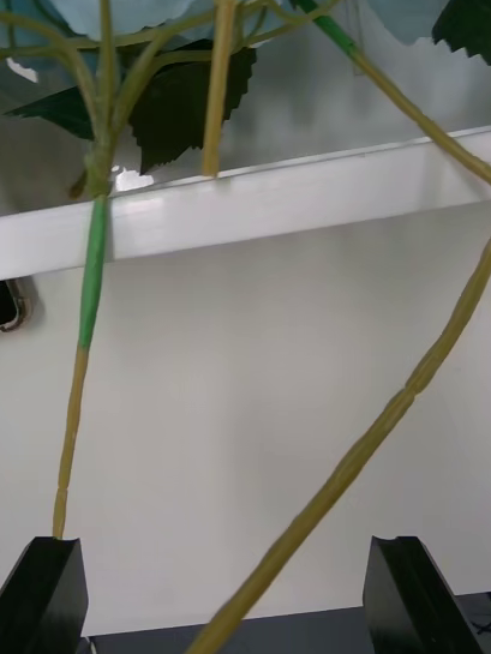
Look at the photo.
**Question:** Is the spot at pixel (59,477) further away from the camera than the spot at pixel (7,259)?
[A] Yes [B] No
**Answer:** A

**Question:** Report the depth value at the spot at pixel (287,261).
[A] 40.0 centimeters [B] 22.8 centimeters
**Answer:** B

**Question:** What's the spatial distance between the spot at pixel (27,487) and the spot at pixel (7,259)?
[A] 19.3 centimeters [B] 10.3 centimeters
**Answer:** A

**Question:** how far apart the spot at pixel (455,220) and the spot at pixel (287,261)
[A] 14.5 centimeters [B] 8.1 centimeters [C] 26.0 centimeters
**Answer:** B

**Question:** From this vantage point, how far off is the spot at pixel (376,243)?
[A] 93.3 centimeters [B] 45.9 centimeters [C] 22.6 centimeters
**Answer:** C

